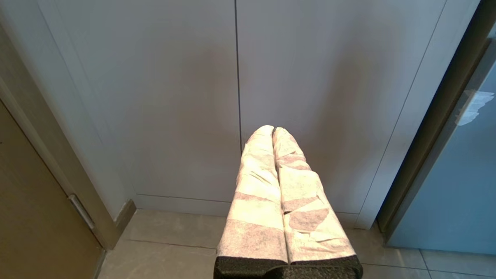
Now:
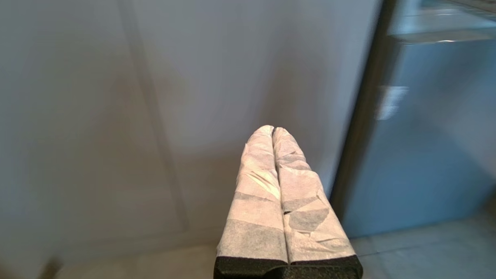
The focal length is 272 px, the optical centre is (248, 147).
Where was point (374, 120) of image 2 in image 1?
[454, 125]
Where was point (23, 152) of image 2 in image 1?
[134, 104]
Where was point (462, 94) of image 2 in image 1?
out of view
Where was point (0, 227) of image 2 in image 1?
[104, 162]
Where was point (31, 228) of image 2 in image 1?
[123, 169]
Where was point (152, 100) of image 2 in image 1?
[242, 75]
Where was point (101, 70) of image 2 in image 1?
[208, 43]
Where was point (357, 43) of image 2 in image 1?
[451, 43]
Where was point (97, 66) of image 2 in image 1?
[206, 39]
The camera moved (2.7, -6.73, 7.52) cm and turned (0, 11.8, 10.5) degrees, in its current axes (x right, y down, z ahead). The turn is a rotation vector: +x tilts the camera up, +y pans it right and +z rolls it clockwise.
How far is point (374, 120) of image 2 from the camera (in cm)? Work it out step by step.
Match in image 1: (454, 125)
Lens distortion: small
Without the rotation = (454, 125) rotated by (0, -11.8, -10.5) degrees = (371, 99)
Parallax in y = 99 - 120 = -21 px
Pixels from centre = 99 - 147 = -48 px
Depth = (focal length * move down - pixels from centre * move ahead) / parallax = (272 * (-6.73) - (-48) * 7.52) / (-21) = (-1830.56 - (-360.96)) / (-21) = -1469.6 / (-21) = 70.0 cm
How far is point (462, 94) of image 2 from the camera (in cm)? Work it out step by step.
Match in image 1: out of view, so can't triangulate
Depth by eye ≈ 67.9 cm
